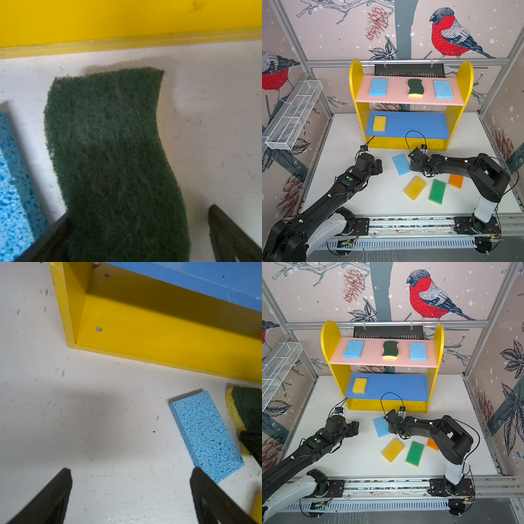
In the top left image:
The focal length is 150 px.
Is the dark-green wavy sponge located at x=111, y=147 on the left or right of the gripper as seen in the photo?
Left.
